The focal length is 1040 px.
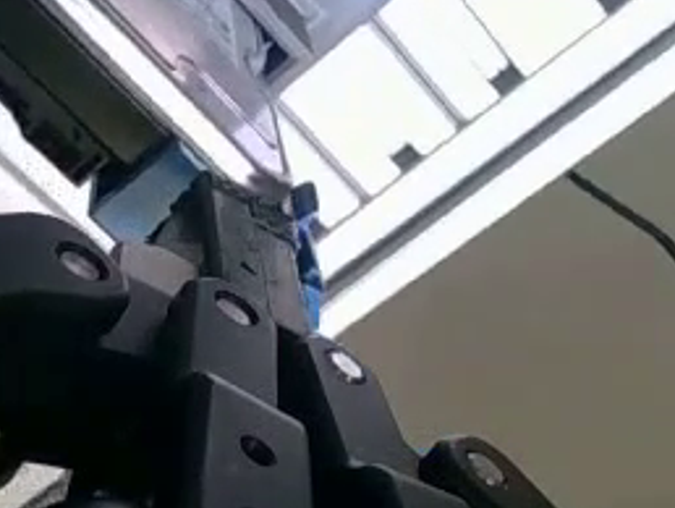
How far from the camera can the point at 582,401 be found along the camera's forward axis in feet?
3.706

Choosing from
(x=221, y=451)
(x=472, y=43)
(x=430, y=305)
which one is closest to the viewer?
(x=221, y=451)

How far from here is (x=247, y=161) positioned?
0.174 metres

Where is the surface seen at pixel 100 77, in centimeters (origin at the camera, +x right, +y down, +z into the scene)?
(-3.7, -2.8, 16.1)

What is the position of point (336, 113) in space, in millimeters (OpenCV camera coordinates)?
(-1, -45, 338)

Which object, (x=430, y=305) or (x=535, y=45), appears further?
(x=430, y=305)

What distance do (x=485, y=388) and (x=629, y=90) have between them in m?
0.777

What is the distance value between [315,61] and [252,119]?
13.7 cm

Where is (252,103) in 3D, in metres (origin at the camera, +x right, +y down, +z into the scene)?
(-0.016, -0.028, 0.194)

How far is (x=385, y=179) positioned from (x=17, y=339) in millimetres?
260

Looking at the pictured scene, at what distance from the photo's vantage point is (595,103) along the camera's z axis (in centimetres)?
34.6

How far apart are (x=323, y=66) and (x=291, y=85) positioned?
0.012m

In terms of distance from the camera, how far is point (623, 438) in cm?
117.3

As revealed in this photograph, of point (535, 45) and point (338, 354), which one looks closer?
point (338, 354)

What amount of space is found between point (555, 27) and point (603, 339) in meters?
0.788

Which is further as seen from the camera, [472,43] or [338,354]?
[472,43]

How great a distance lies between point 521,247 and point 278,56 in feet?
2.383

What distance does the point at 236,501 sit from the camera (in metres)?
0.085

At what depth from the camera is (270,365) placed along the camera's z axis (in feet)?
0.378

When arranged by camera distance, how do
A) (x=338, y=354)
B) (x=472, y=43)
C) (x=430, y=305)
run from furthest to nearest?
(x=430, y=305)
(x=472, y=43)
(x=338, y=354)

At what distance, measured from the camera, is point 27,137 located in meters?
0.164

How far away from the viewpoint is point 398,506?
9.7 centimetres

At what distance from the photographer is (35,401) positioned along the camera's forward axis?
106 millimetres
